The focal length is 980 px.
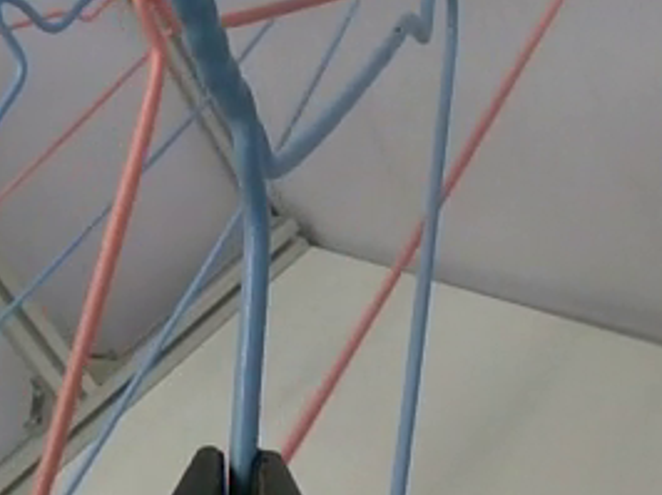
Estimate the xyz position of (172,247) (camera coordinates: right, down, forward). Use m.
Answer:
(-0.172, 0.001, 1.055)

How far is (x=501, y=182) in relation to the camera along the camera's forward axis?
752 millimetres

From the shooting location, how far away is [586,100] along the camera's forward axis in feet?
2.08

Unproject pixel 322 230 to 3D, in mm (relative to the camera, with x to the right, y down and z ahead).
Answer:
(-11, -17, 1038)

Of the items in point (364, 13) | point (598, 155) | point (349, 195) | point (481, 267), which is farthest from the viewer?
point (349, 195)

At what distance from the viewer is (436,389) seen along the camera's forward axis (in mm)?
769

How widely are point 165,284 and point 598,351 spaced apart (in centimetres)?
50.5

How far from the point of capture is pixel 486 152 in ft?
2.44

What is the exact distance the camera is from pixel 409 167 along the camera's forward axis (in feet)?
2.73

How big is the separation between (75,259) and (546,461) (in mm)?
532

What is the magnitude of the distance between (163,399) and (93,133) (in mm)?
280

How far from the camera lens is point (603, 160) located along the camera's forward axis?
0.66 metres

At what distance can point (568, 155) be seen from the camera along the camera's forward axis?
0.68 meters

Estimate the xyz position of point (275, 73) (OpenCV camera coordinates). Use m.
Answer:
(-0.053, -0.158, 0.916)

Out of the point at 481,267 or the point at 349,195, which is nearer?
the point at 481,267

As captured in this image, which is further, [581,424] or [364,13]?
[364,13]

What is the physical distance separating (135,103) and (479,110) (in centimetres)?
42.2

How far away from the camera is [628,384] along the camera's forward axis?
26.87 inches

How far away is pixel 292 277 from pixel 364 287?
0.380ft

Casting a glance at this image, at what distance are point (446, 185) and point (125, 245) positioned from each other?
0.39 meters

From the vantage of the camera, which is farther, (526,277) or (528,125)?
(526,277)

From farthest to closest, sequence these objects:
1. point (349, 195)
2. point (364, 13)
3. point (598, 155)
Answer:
point (349, 195), point (364, 13), point (598, 155)

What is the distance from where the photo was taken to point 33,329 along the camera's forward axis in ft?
2.93
